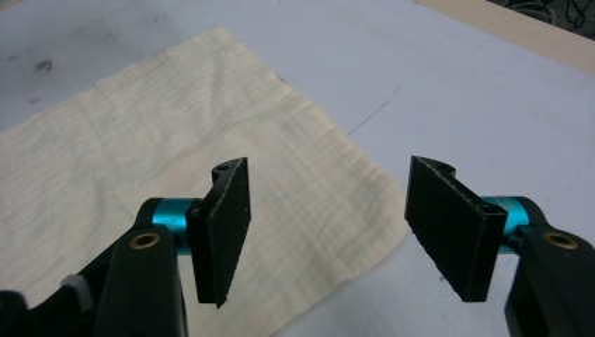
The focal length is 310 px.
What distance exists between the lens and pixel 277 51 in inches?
11.72

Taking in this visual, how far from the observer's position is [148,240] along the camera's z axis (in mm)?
68

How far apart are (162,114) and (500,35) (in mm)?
313

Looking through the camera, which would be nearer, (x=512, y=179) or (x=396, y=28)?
(x=512, y=179)

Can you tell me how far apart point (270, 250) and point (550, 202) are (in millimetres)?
176

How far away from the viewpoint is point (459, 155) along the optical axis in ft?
0.698

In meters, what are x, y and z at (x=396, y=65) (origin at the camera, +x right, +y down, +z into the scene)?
(0.088, -0.091, 0.269)

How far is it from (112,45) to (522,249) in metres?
0.399

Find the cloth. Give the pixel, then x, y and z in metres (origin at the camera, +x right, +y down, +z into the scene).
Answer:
(141, 174), at (-0.119, 0.005, 0.232)

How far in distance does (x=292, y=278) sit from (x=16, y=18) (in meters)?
0.488

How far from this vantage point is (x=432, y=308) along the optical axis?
0.534ft

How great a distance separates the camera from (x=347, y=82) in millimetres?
264

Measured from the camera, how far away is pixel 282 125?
0.801 ft

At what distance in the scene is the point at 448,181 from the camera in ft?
0.271

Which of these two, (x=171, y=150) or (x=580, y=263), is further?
(x=171, y=150)

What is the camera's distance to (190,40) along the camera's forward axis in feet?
1.064

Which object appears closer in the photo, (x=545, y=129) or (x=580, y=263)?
(x=580, y=263)

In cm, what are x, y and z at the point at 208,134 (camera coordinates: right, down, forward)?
(-7.2, -2.8, 24.8)
